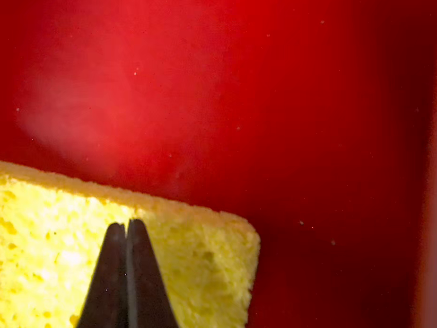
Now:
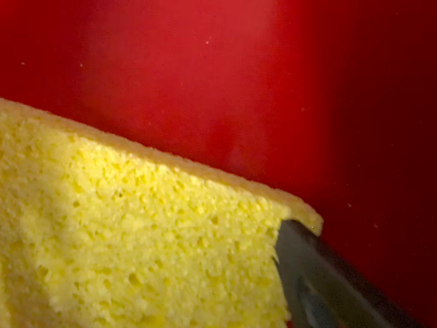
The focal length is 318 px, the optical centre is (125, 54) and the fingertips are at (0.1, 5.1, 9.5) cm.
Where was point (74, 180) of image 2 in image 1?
[8, 222]
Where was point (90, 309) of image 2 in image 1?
out of view
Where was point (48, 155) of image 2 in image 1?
out of view
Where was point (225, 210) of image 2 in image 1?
[159, 238]
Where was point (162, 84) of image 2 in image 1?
[96, 118]
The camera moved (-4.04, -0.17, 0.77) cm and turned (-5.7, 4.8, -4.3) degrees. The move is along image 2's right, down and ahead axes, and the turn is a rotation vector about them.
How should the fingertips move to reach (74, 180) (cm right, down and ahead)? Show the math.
Same point in image 1: (8, 222)
Lens distortion: small
Corrected for the turn = (8, 222) rotated by (5.7, -4.8, 4.3) degrees = (-28, 179)
Shift in x = -28 - 74 = -102 px
Pixels from centre = -28 - 125 = -153 px
Depth = (focal length × move right - pixels from centre × move ahead) / shift = (318 × (-4.04) - (-153) × 0.77) / (-102) = (-1284.72 - (-117.81)) / (-102) = -1166.91 / (-102) = 11.4 cm
Right of the camera ≈ -1.8 cm
Down from the camera ≈ 4.2 cm
Offset = (right, down, depth) - fingertips = (-1.8, 4.2, 11.4) - (0.1, 5.1, 9.5) = (-1.9, -0.9, 1.9) cm
If I closed now, would that point be between the fingertips? no
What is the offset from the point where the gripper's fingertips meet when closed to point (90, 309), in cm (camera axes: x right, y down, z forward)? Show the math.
Same point in image 1: out of view, so can't triangulate
Estimated depth ≈ 10.9 cm
Right of the camera ≈ -1.2 cm
Down from the camera ≈ 8.1 cm
Offset = (right, down, depth) - fingertips = (-1.2, 8.1, 10.9) - (0.1, 5.1, 9.5) = (-1.3, 3.0, 1.4) cm
If I closed now, would that point be between the fingertips? no
